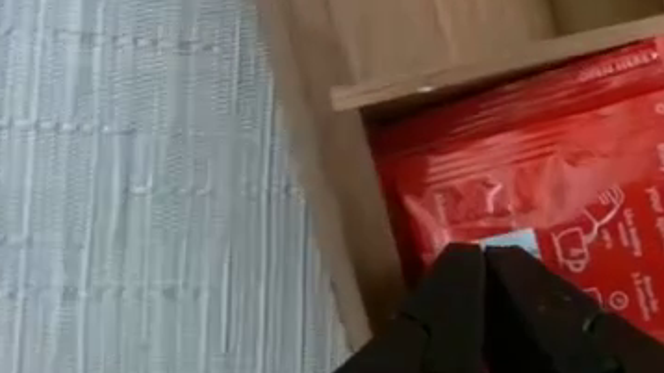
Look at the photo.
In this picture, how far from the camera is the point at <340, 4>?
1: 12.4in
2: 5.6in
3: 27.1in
2
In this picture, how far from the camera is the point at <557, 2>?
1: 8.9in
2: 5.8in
2
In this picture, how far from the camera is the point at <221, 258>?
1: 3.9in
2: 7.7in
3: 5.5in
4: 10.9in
3
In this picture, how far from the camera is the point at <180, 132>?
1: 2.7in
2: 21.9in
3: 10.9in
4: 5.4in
4
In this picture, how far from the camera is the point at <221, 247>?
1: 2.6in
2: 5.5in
2
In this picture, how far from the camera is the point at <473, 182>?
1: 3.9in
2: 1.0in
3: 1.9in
1
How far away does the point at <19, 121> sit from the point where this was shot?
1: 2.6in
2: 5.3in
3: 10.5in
2
